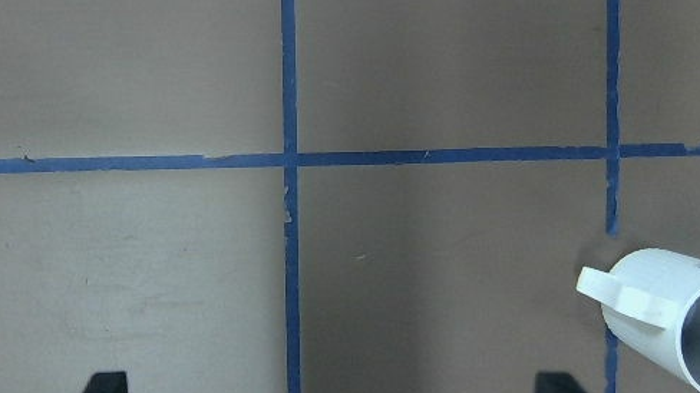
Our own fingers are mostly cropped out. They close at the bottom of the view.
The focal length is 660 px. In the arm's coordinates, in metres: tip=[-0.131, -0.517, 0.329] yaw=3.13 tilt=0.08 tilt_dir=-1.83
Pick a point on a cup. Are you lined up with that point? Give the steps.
Cup: at (664, 299)
Going straight down, the gripper lands at: (284, 214)
Gap right in the picture ≈ 0.236 m
Gap up in the picture ≈ -0.045 m
Picture right, in the arm's axes = (cos(yaw), sin(yaw)) = (cos(3.13), sin(3.13)) = (-1.000, 0.012)
Picture up, in the arm's axes = (-sin(yaw), cos(yaw)) = (-0.012, -1.000)
Move = gap right × picture right + gap up × picture up = 0.236 × (-1.000, 0.012) + (-0.045) × (-0.012, -1.000) = (-0.235, 0.048) m
Goal = tip + move = (-0.131, -0.517) + (-0.235, 0.048) = (-0.366, -0.469) m
Length of the move = √((-0.235)² + 0.048²) = 0.240 m
Lined up (within 0.02 m)? 0.240 ≥ 0.02, so no
